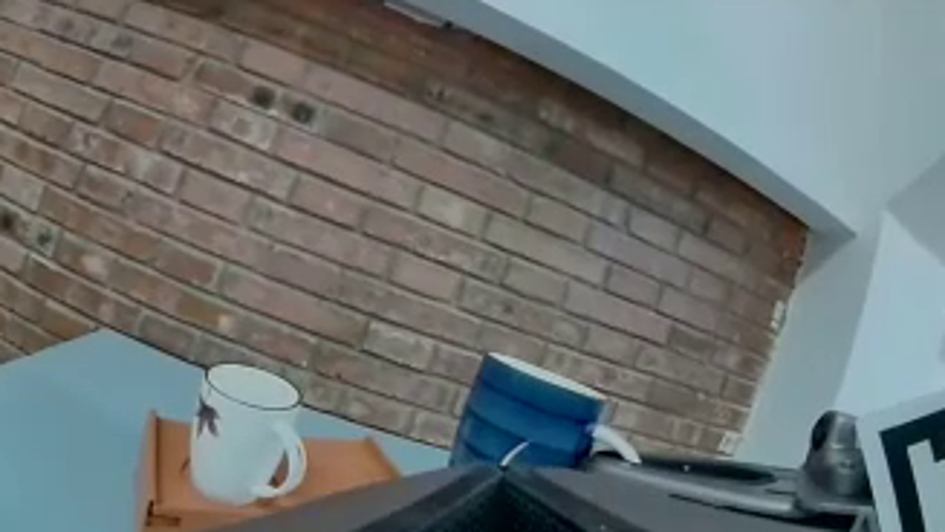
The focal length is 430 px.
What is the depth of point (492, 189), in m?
0.702
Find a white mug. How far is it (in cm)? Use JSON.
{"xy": [244, 429], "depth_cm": 26.6}
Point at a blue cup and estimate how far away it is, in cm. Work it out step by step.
Position in the image: (538, 412)
Endpoints: (463, 406), (605, 416)
Size in the image = sqrt((605 - 463)^2 + (416 - 406)^2) = 142 px
Actual size ≈ 7.3 cm
Depth = focal length * actual size / size in the image = 430 * 7.3 / 142 = 22.1 cm
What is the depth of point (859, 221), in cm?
73.2
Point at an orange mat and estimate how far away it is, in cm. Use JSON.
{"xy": [180, 481], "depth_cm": 26.7}
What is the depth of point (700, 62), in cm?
62.9
